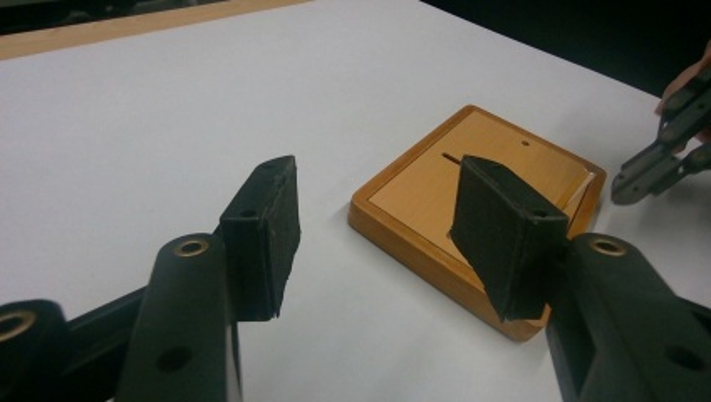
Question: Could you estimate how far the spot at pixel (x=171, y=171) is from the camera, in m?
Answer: Somewhere near 0.243m.

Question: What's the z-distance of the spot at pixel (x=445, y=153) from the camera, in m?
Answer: 0.270m, roughly.

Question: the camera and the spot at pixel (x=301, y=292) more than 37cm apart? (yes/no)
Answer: No

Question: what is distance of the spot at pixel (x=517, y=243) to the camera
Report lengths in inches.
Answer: Approximately 3.1in.

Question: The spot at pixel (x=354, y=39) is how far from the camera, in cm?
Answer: Maybe 44.5cm.

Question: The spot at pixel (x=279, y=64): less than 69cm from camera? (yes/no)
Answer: Yes

